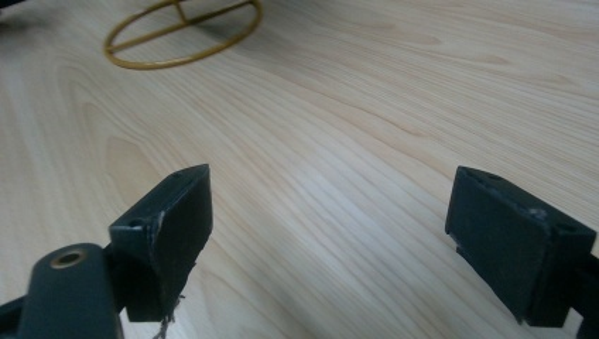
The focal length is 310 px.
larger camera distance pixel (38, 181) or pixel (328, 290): pixel (38, 181)
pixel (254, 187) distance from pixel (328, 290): 6.5 cm
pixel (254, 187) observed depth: 15.9 cm
